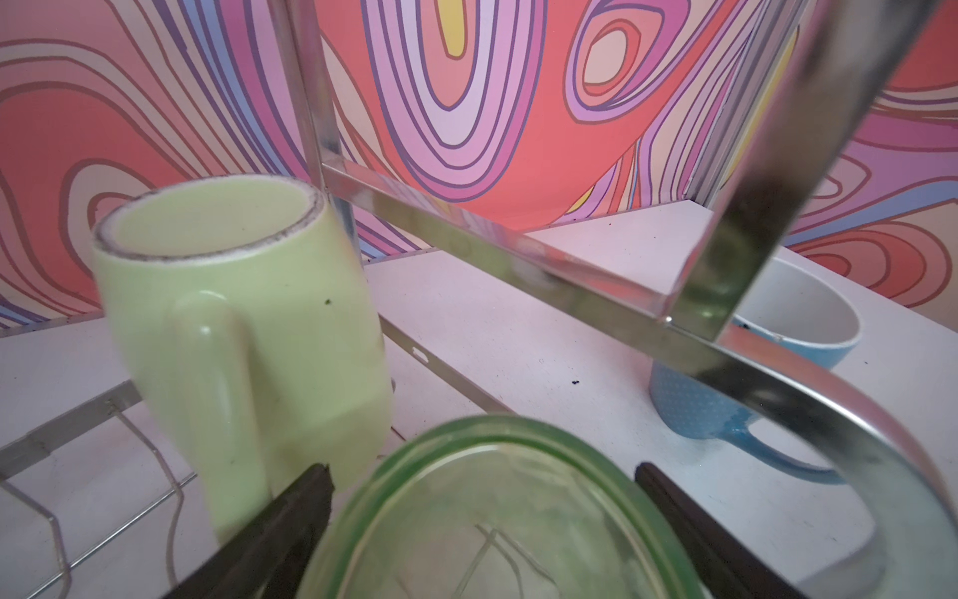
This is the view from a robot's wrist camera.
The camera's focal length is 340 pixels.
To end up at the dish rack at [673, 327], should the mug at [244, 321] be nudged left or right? Right.
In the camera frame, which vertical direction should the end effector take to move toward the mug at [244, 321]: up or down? Up.
